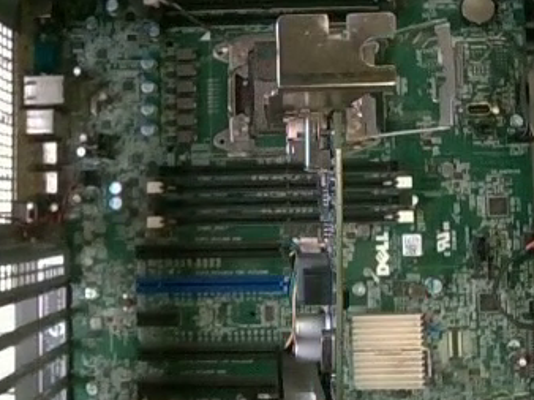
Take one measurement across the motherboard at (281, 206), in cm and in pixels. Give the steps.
Physical size ~ 28.7 cm
Edge pixels: (66, 223), (531, 188)
Size in the image = sqrt((531 - 66)**2 + (223 - 188)**2) = 466 px
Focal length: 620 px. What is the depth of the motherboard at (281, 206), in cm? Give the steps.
Distance = focal length * physical size / size in the image = 620 * 28.7 / 466 = 38.2 cm
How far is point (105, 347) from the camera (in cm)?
38.4
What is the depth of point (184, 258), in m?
0.38
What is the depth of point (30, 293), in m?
0.33
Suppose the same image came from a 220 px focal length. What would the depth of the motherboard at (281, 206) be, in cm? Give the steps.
Distance = focal length * physical size / size in the image = 220 * 28.7 / 466 = 13.5 cm
